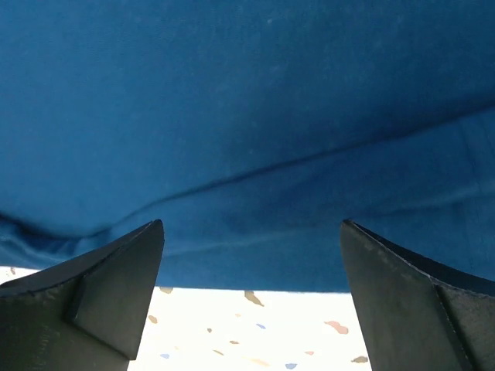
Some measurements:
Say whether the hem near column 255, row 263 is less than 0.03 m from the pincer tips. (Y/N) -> N.
